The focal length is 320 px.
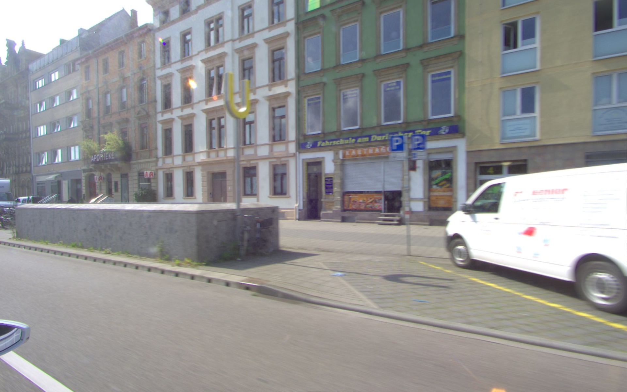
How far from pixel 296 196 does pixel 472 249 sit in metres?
13.9

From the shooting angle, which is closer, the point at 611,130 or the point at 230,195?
the point at 611,130

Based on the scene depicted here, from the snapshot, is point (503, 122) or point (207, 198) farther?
point (207, 198)

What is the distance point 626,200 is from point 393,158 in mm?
5342

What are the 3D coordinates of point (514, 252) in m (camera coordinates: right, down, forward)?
(3.32, 0.80, 5.30)

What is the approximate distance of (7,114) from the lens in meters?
43.1

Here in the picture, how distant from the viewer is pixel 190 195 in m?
24.7

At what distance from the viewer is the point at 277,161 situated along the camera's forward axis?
20148 millimetres

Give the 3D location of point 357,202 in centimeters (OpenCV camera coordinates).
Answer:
(238, 1, 1766)

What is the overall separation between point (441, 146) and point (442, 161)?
1265 mm

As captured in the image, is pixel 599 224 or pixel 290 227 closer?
pixel 599 224

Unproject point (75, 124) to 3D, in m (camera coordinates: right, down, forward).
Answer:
(-25.56, -8.03, 34.41)

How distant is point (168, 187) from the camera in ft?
85.6

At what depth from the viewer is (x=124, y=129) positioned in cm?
2939

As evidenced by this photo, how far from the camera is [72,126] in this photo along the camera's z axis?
116ft

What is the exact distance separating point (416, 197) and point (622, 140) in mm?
7659

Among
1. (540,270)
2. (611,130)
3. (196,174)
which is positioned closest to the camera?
(540,270)

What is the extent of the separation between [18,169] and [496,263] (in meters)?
57.8

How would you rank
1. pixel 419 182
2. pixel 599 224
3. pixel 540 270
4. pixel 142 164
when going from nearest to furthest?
pixel 599 224 < pixel 540 270 < pixel 419 182 < pixel 142 164

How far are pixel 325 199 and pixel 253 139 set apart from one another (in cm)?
665

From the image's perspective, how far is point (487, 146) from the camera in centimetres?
1386

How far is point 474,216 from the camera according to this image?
6.26m

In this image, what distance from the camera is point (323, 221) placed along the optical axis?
59.9 ft
